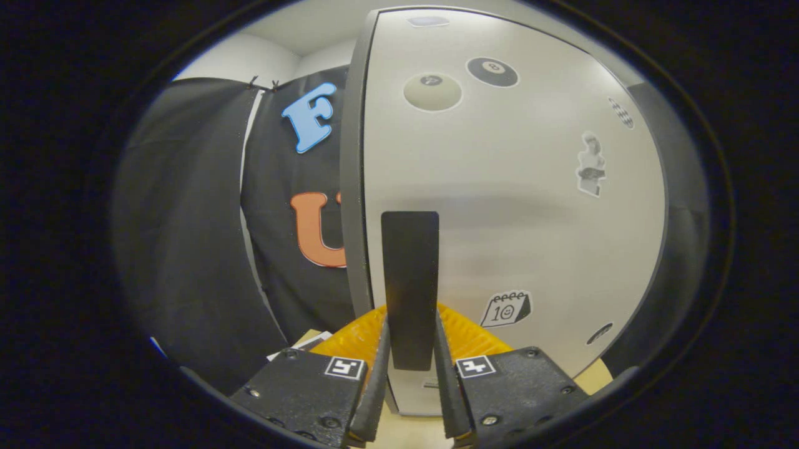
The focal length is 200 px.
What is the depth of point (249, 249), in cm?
73.6
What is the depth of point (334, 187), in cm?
68.9
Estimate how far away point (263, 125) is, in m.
0.677
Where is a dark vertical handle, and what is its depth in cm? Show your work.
Location: (409, 226)
Endpoints: (386, 290), (436, 290)
Apparent size = 436 - 386 = 50 px
Physical size ≈ 2.8 cm
Depth = focal length · physical size / apparent size = 200 · 2.8 / 50 = 11.2 cm
